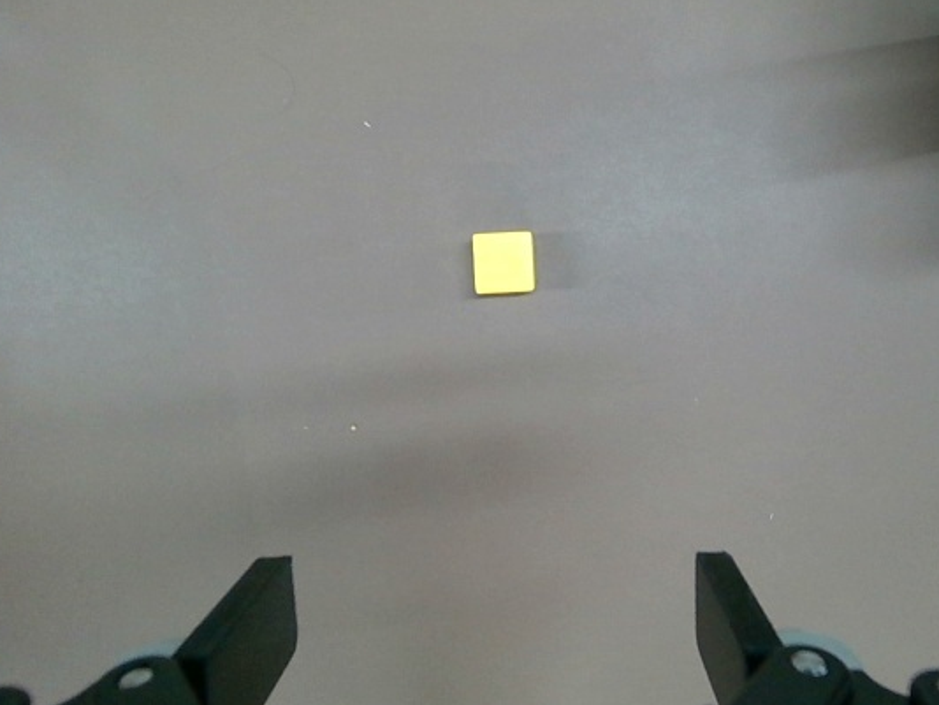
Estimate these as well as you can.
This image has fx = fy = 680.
How far should the end effector advance along its axis to be level with the yellow block? Report lengths in inches. Number only.
Answer:
16.3
